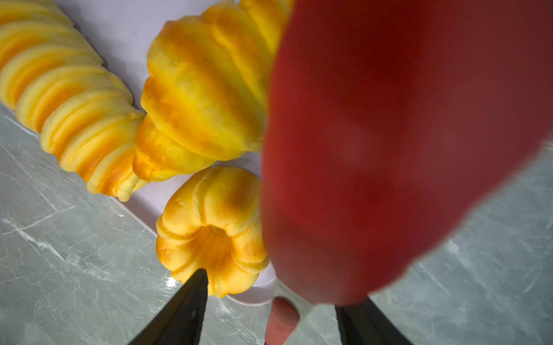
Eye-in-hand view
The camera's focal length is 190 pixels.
how far forward must the claw go to be level with the croissant @ (210,58)
Answer in millimeters. Number only. 48
Quick one: is the croissant @ (210,58) leftward of the tool tip? Return a boolean. true
